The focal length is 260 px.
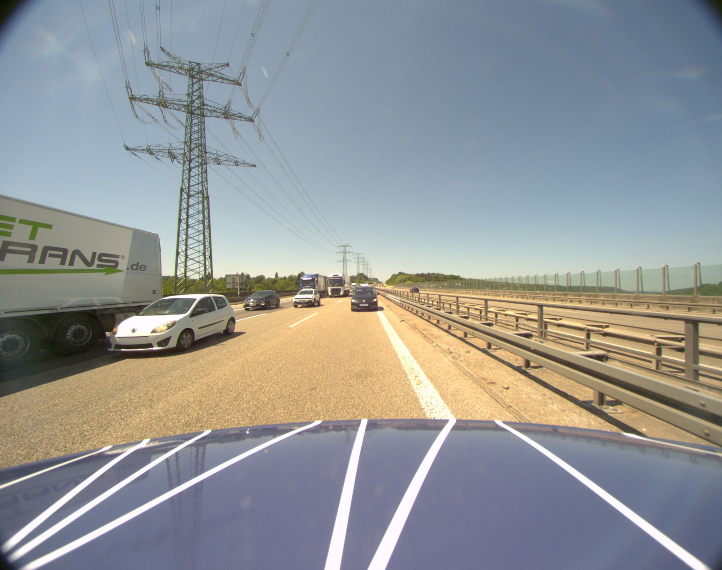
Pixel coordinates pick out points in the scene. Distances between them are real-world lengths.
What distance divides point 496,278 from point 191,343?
51275mm

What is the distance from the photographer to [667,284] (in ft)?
68.4

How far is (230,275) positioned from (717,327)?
39995 mm

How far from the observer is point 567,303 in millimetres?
28524

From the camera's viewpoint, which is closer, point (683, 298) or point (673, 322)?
point (673, 322)

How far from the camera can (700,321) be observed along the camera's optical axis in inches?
552

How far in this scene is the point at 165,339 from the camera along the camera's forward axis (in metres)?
6.35

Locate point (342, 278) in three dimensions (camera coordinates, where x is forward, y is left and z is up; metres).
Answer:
(42.06, 3.06, 0.96)

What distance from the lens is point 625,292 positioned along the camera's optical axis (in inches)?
954

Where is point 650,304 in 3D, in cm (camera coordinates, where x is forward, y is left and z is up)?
(2059, -2325, -157)

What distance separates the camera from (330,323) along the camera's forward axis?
40.6 ft

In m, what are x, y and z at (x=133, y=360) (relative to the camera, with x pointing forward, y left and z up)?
(6.60, 5.70, -1.90)

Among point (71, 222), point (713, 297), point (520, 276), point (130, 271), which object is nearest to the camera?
point (71, 222)

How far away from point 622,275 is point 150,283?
117 ft

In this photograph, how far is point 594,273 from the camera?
88.6 feet

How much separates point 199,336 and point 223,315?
4.49ft

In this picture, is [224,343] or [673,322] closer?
[224,343]

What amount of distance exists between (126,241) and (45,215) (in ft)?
6.81

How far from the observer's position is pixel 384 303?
24.3 metres

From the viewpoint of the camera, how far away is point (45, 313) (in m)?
6.13

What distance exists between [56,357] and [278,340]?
16.9 ft

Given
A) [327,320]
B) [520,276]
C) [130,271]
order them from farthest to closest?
[520,276] > [327,320] > [130,271]

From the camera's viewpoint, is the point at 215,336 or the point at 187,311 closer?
the point at 215,336
